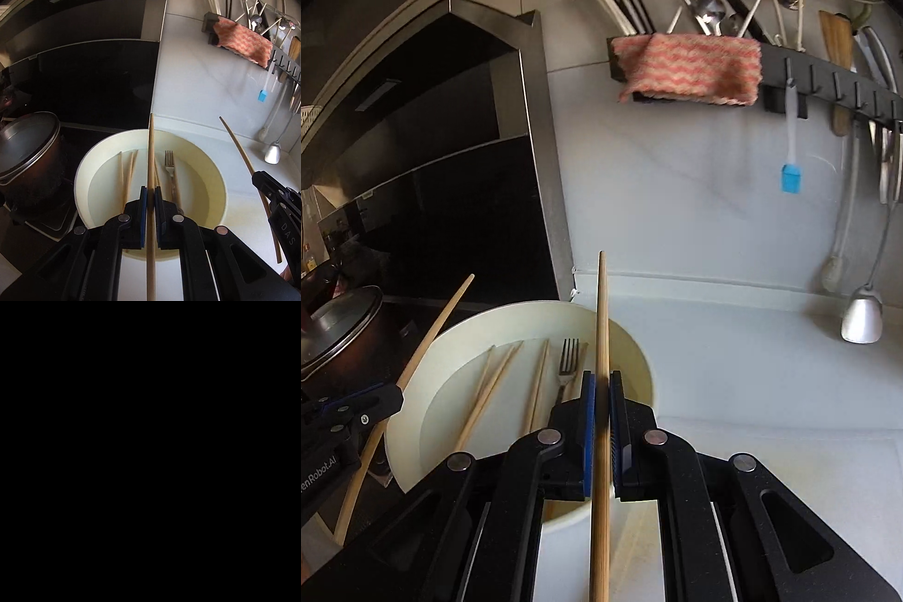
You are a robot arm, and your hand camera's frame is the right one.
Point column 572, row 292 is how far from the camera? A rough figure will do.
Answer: approximately 52cm
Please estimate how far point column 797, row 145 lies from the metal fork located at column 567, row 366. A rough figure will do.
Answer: approximately 45cm
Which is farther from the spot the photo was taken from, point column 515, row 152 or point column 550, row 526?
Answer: point column 515, row 152
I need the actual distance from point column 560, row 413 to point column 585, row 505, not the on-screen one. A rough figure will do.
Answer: approximately 12cm
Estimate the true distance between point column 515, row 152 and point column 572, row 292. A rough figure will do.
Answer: approximately 27cm
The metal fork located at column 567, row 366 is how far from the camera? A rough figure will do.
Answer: approximately 33cm
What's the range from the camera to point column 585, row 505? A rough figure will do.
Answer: approximately 16cm
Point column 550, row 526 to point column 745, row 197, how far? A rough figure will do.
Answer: approximately 46cm
